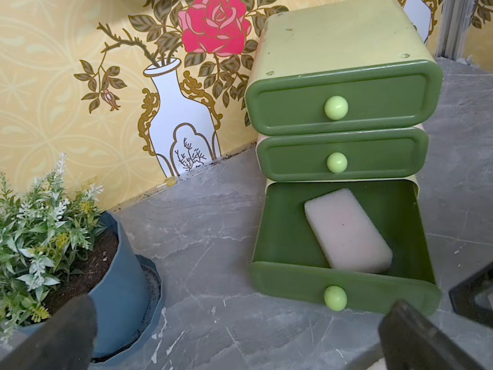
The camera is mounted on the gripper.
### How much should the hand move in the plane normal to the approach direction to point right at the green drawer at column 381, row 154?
0.169 m to the right, then 0.076 m down

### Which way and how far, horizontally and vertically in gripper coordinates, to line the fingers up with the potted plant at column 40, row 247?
0.180 m to the left, then 0.118 m down

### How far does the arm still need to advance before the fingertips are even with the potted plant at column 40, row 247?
0.147 m

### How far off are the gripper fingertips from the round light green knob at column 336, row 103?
0.263 m

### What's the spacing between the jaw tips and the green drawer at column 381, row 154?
0.303 m

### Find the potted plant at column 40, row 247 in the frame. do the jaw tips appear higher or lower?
lower

